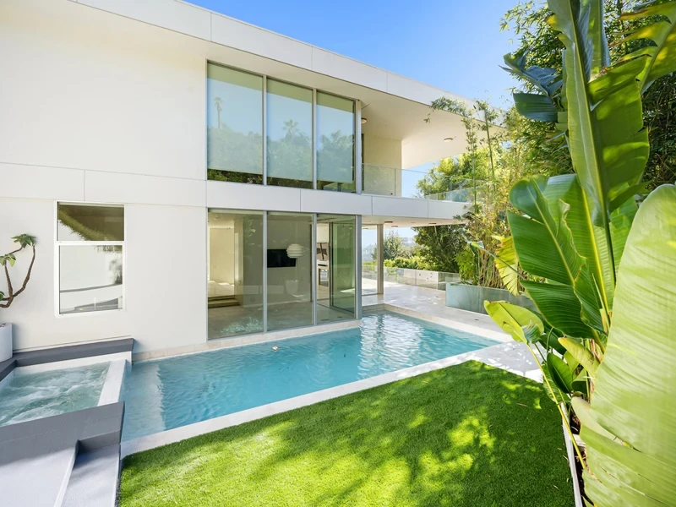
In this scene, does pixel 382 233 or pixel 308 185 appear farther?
pixel 382 233

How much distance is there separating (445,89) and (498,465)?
9.11 m

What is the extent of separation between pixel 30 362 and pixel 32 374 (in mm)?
206

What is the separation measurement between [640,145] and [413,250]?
18.5 m

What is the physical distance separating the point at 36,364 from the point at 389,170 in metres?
9.28

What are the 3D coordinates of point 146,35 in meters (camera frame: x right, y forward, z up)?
(-3.54, 5.99, 4.03)

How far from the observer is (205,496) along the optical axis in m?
2.62

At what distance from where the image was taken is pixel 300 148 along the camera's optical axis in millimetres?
7889

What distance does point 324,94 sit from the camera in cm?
823

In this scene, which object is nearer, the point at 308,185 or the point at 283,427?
the point at 283,427

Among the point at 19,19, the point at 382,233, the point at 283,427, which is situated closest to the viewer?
the point at 283,427

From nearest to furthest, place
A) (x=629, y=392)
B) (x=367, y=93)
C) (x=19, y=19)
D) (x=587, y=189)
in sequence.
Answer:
(x=629, y=392)
(x=587, y=189)
(x=19, y=19)
(x=367, y=93)

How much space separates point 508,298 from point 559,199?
8047mm

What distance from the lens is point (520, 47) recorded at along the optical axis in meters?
5.08

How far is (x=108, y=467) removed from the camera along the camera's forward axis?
2.88 meters

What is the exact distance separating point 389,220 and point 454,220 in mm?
2395

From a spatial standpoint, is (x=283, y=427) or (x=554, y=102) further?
(x=283, y=427)

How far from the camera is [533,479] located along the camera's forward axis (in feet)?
8.98

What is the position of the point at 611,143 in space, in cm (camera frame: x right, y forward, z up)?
(109, 128, 44)

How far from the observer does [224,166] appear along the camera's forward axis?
708cm

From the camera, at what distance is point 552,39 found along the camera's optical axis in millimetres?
4183

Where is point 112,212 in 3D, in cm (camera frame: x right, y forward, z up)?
(-425, 612, 78)

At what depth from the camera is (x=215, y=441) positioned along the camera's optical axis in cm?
343
